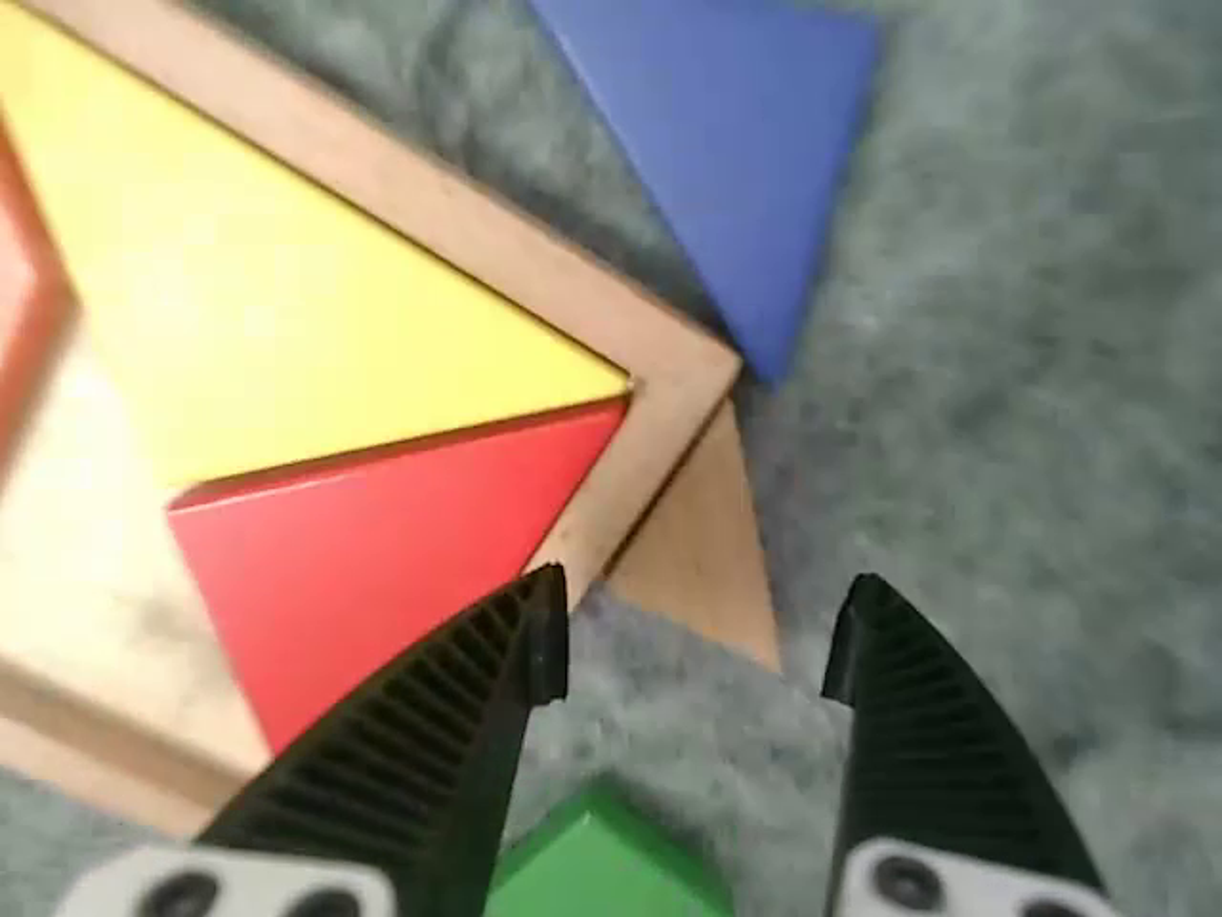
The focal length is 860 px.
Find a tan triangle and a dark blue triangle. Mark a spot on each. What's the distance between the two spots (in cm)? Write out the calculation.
Tan triangle: pixel (697, 543), depth ≈ 13.5 cm
Dark blue triangle: pixel (736, 144), depth ≈ 11.1 cm
Difference in the image plane ≈ 5.4 cm
Depth difference = 13.5 - 11.1 = 2.4 cm
Total distance = √(difference in the image plane² + depth difference²) = √(5.4² + 2.4²) = 5.9 cm
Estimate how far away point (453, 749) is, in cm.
9.1
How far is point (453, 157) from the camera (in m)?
0.12
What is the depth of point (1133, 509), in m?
0.14
